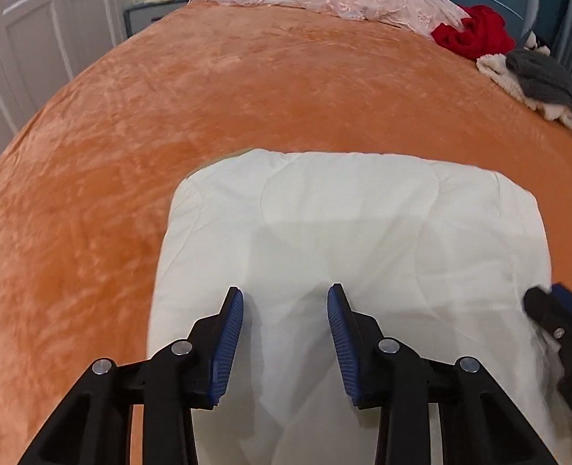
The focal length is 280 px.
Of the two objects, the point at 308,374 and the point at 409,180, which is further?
the point at 409,180

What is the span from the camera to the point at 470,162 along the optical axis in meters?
0.332

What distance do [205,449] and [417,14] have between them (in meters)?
1.265

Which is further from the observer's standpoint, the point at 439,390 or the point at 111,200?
the point at 111,200

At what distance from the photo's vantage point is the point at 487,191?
14.6cm

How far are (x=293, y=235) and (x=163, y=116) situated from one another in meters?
0.304

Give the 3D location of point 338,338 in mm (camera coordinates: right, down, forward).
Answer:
(19, 40, 96)

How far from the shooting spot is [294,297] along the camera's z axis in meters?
0.121

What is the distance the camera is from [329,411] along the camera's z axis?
0.314ft

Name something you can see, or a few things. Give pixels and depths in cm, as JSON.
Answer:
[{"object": "red garment", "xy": [476, 32], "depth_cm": 67.6}, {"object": "cream quilted garment", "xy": [358, 240], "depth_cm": 13.3}, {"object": "orange bedspread", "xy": [153, 115], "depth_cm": 33.1}]

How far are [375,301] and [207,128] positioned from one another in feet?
0.956

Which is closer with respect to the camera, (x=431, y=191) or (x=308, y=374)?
(x=308, y=374)

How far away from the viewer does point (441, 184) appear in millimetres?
150

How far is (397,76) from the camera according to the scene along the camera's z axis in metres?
0.463

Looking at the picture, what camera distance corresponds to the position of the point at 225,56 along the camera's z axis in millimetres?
452

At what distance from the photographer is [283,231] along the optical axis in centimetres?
13.7

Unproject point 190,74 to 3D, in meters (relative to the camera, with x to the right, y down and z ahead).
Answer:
(-0.168, -0.275, 0.404)

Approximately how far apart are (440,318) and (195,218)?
5.53 inches
